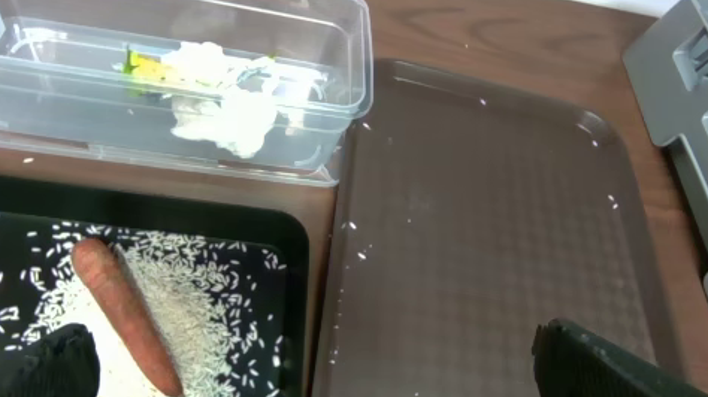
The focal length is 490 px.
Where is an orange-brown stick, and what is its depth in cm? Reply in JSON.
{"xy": [102, 273], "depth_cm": 31.8}
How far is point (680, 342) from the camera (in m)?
0.403
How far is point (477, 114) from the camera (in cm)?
50.9
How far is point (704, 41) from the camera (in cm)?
50.9
